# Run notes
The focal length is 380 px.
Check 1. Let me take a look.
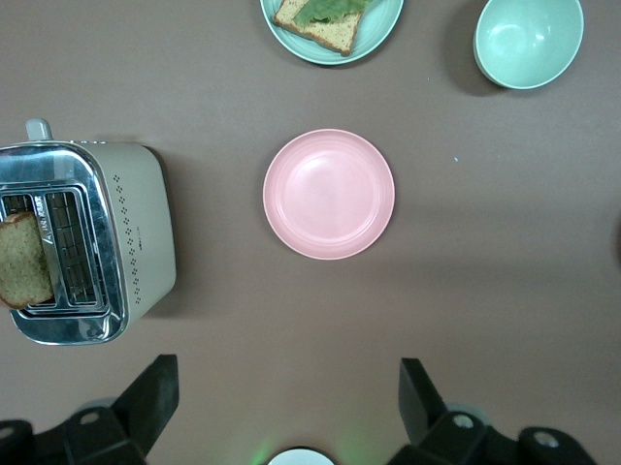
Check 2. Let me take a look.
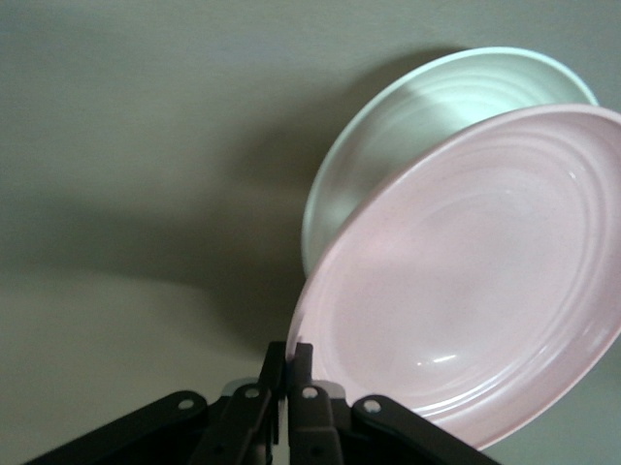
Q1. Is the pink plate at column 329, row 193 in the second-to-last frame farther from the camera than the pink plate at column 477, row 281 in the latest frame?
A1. yes

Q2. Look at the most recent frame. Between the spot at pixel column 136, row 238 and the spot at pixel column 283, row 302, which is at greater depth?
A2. the spot at pixel column 283, row 302

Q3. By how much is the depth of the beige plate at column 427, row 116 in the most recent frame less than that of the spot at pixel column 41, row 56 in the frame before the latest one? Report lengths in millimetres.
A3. 358 mm

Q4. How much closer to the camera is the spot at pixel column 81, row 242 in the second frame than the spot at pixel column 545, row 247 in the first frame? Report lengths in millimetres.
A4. 385 mm

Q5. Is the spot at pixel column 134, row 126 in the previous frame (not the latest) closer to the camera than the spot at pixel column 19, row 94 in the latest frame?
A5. no

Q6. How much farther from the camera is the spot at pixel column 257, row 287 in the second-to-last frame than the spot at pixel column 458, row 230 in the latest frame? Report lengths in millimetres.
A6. 450 mm

